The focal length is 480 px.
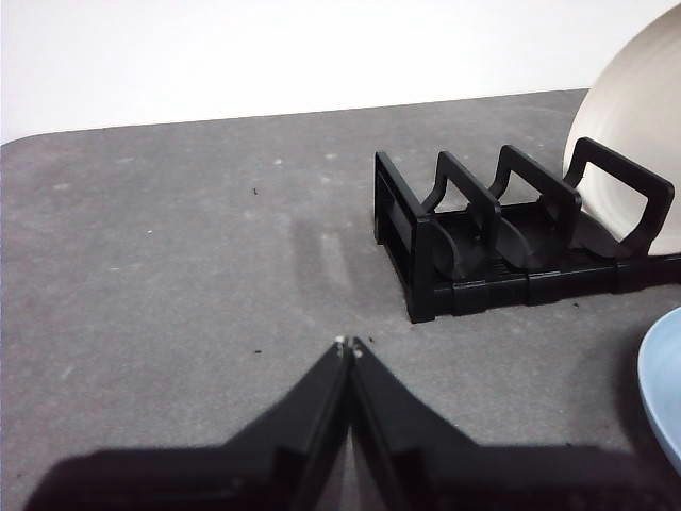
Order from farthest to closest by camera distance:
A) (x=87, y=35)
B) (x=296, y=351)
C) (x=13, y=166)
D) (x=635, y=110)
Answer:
1. (x=87, y=35)
2. (x=13, y=166)
3. (x=635, y=110)
4. (x=296, y=351)

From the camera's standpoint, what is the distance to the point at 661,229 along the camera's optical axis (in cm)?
35.2

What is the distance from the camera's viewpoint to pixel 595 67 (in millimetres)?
799

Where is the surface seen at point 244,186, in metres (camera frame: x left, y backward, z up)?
(0.112, -0.520, 0.075)

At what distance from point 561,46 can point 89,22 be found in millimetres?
694

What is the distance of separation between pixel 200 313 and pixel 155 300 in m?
0.040

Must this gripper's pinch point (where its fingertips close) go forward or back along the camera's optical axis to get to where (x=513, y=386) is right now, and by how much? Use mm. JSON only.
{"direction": "forward", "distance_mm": 142}

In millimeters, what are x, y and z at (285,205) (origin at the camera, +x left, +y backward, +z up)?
(62, -479, 50)

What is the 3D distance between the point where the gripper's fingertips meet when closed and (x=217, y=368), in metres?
0.184

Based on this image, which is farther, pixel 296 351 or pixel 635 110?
pixel 635 110

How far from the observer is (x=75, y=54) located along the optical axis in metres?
0.664

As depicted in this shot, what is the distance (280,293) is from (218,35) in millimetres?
486

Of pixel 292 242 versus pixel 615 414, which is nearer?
pixel 615 414

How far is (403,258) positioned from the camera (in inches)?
13.53

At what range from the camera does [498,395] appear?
0.270 metres

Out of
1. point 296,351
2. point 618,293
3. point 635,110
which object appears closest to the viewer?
point 296,351

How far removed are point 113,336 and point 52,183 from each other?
0.317 m

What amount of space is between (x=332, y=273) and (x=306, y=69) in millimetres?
456

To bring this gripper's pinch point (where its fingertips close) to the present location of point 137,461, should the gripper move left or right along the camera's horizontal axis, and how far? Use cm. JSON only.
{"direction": "left", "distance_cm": 2.4}

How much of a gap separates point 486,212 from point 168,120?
0.577 metres

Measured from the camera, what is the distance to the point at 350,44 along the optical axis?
28.19 inches

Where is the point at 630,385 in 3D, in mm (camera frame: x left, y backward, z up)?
(-158, -272, -73)

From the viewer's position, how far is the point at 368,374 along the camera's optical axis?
0.346ft

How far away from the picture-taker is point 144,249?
416mm

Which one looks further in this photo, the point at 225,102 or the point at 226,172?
the point at 225,102

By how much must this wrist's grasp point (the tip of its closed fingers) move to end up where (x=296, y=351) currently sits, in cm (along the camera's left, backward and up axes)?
(3.3, -17.1, -3.3)

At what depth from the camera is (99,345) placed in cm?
31.5
